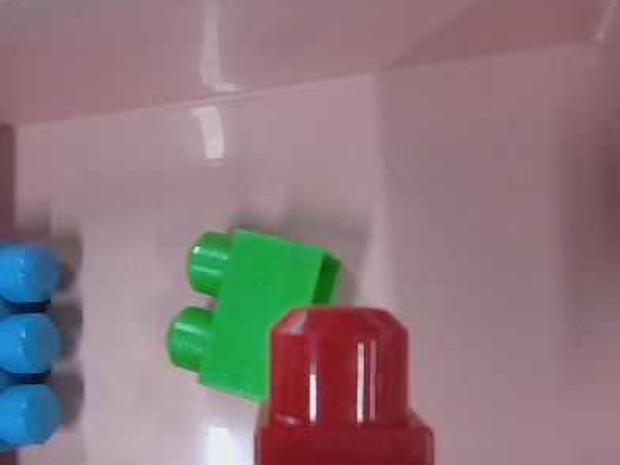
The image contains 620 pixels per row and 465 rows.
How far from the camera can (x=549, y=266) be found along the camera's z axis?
0.29 m

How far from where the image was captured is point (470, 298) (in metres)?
0.29

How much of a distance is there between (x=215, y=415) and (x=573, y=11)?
21.3 cm

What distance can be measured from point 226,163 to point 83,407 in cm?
13.0

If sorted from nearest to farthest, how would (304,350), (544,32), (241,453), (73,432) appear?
(304,350)
(544,32)
(241,453)
(73,432)

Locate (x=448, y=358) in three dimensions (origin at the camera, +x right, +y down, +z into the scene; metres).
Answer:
(0.055, 0.050, 0.292)

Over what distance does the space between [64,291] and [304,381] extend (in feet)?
0.79

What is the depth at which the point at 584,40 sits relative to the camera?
0.965 feet

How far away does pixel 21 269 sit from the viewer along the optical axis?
1.046 ft

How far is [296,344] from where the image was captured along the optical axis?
13.6 cm

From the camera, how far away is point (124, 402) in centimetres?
32.7

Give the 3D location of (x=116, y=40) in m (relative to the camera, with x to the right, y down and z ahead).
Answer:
(-0.074, -0.073, 0.283)

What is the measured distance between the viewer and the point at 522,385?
0.930ft

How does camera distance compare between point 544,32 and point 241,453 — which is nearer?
point 544,32

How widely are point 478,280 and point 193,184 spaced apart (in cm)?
13.2

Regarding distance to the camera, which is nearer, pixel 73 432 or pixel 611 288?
pixel 611 288

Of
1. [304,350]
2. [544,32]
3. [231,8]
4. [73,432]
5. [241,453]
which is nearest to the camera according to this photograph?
[304,350]

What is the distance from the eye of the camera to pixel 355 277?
12.09 inches

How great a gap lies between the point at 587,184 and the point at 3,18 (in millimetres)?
224

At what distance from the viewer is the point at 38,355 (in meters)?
0.32

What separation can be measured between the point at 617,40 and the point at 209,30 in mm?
152

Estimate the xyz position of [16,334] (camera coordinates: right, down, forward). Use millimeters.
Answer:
(-128, 45, 315)

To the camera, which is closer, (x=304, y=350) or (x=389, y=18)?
(x=304, y=350)
